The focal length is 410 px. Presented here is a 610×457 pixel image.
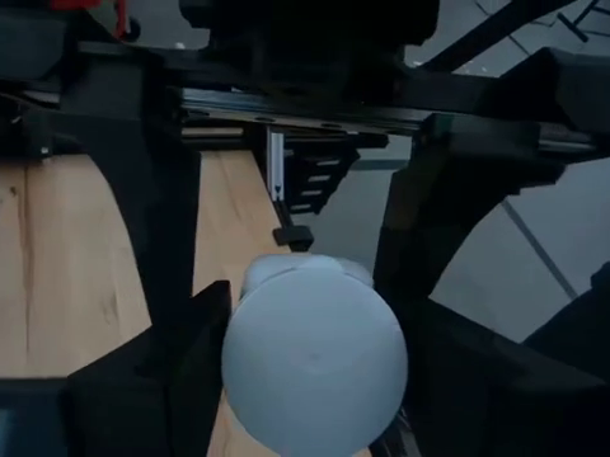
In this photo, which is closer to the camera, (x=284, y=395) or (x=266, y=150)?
(x=284, y=395)

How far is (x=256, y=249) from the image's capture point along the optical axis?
0.585m

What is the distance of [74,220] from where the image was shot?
50.8 cm

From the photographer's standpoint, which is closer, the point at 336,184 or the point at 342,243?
the point at 336,184

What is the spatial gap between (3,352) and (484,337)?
0.477 meters

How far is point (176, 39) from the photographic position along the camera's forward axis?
2342 mm

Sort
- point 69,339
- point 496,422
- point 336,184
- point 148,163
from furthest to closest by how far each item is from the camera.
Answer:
point 336,184 > point 69,339 > point 148,163 > point 496,422

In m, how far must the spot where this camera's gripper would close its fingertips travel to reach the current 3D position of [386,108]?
0.062

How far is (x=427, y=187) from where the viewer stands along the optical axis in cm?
11.6

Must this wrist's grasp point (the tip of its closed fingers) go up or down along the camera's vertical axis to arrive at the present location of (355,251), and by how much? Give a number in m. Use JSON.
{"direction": "down", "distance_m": 0.084}

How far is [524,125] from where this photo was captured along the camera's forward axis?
0.110 metres

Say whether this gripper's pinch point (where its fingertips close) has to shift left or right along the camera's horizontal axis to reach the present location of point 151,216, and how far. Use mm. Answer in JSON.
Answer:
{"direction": "left", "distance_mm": 47}

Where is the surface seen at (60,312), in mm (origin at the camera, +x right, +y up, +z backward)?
(-273, -94, -436)

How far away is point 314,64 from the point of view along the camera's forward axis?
10.9 centimetres

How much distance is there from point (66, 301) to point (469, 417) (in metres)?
0.482

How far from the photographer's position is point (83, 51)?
4.04 inches

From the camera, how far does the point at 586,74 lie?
0.343ft

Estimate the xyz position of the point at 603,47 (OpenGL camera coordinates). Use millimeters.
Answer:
(3001, 1832, -4389)

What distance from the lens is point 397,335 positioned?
0.087m

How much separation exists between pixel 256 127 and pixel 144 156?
589mm

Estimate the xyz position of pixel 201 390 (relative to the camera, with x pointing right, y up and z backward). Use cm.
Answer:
(-2.0, -3.0, -7.6)

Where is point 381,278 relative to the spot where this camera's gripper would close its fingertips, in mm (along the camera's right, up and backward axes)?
(23, 4, -25)

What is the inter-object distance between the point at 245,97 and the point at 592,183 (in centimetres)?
354.0

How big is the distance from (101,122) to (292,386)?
0.082m

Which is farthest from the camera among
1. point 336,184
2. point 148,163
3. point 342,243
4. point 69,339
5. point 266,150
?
point 342,243

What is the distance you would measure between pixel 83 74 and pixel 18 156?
1.711 feet

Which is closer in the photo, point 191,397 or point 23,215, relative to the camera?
point 191,397
